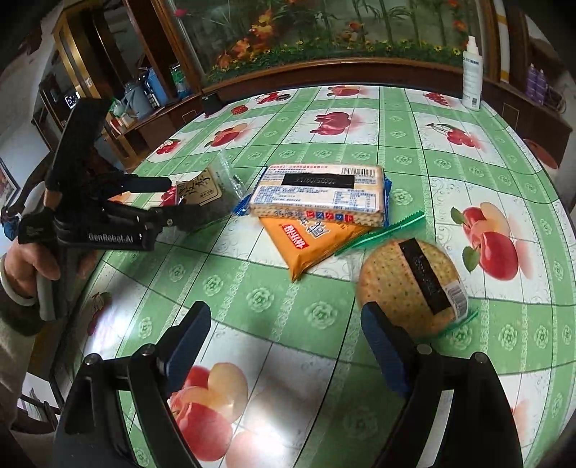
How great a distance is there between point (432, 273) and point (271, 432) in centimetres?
14.7

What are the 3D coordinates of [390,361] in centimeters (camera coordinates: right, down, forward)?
(4.1, 4.7, 7.1)

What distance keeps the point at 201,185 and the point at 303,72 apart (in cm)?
106.6

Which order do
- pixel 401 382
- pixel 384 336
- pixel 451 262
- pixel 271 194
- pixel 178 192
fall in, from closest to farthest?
1. pixel 401 382
2. pixel 384 336
3. pixel 451 262
4. pixel 271 194
5. pixel 178 192

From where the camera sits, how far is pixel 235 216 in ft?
0.747

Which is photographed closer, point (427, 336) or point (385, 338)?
point (385, 338)

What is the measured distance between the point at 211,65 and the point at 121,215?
4.745ft

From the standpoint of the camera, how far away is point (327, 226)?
16.4 centimetres

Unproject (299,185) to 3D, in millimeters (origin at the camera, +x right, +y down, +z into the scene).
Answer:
(11, -45, 170)

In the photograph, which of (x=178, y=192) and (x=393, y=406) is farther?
(x=178, y=192)

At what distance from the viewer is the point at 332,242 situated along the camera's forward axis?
15.9 cm

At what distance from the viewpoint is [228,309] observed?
0.166 meters

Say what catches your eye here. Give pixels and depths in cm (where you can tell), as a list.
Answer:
- round table (252, 295): 16.8 cm
- round cracker pack (407, 288): 12.2 cm
- orange packet (306, 241): 16.1 cm
- white spray bottle (472, 77)

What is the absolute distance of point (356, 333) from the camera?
0.132m

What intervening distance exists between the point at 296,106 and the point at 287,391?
45.9 centimetres

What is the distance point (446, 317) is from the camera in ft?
0.334

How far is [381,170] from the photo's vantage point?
0.164 m

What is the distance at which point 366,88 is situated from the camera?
0.385 metres
